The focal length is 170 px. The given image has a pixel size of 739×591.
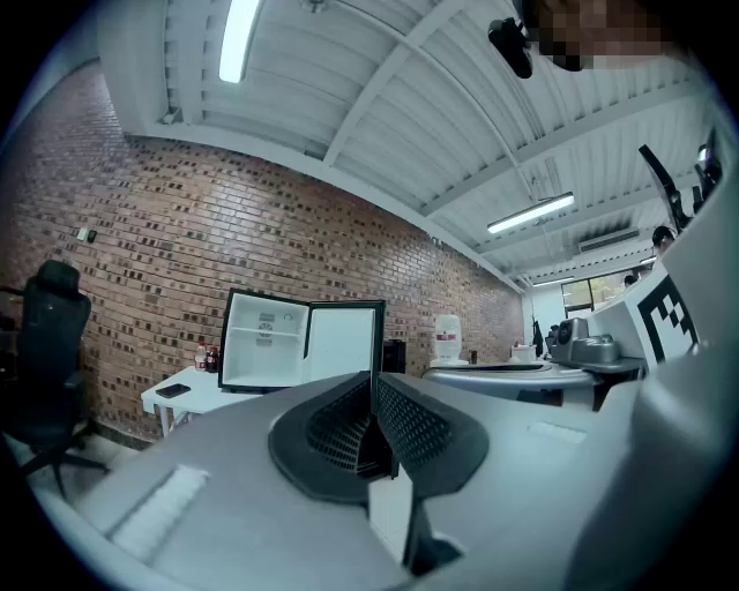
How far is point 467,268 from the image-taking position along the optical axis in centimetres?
271.6

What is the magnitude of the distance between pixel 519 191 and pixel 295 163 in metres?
2.696

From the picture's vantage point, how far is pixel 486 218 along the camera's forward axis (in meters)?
2.382

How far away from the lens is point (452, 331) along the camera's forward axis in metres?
1.569

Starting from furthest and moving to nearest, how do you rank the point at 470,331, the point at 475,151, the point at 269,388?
the point at 470,331 > the point at 475,151 > the point at 269,388

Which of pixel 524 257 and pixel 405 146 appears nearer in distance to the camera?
pixel 405 146

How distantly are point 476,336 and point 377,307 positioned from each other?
2.640 metres

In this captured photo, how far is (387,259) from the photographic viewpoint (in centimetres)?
174.1

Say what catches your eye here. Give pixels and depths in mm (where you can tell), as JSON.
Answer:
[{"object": "shelf", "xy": [266, 333], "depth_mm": 886}, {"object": "fluorescent tube", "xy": [237, 40]}]

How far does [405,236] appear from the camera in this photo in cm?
195.9

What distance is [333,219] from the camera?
4.810 ft

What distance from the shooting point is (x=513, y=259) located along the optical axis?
3.475m

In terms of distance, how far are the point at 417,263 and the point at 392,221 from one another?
57.4cm

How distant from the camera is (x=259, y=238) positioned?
110.5cm

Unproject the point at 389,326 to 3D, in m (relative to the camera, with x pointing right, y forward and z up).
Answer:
(0.177, 1.621, -0.328)

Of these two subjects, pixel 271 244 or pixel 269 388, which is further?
pixel 271 244

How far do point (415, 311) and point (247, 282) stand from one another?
5.125ft

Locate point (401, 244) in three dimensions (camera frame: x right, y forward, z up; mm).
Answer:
(337, 1890, 532)
